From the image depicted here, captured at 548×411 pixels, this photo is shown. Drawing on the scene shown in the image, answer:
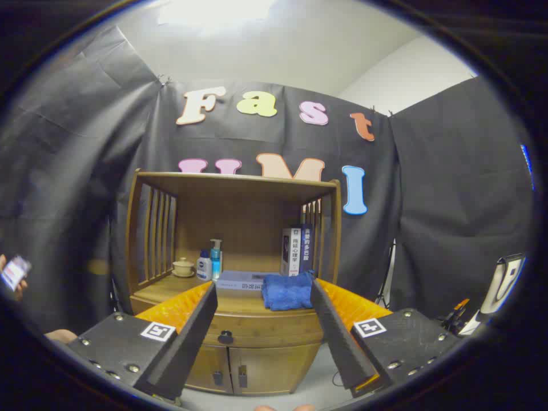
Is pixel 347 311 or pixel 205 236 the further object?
pixel 205 236

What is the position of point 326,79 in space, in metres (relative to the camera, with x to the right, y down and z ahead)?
(0.604, -1.627, 1.572)

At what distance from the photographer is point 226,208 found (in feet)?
2.495

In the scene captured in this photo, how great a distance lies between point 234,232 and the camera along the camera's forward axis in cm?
75.0

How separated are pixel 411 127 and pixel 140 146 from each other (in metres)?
1.696

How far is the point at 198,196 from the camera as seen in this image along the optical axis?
69.5 centimetres

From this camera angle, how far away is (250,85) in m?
1.033

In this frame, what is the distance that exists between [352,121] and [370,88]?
0.833m

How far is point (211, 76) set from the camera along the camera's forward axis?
117.6cm

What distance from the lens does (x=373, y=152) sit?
106.0 centimetres

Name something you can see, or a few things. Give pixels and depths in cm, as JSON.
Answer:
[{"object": "dark round knob", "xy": [225, 337], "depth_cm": 34.0}, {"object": "small lidded cup", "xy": [183, 267], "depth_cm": 59.7}, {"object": "folded blue towel", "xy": [287, 291], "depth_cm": 43.2}, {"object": "wooden cabinet", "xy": [238, 228], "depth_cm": 75.5}, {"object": "countertop", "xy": [238, 302], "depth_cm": 45.3}]

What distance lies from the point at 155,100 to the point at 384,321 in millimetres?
1398

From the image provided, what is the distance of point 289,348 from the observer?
365 mm

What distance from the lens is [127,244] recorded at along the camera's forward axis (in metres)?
0.362

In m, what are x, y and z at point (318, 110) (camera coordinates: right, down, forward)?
(0.297, -0.720, 1.061)

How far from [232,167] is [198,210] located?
0.295 meters

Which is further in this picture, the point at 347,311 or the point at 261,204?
the point at 261,204

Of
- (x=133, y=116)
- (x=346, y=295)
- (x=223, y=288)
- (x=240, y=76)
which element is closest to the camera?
(x=346, y=295)
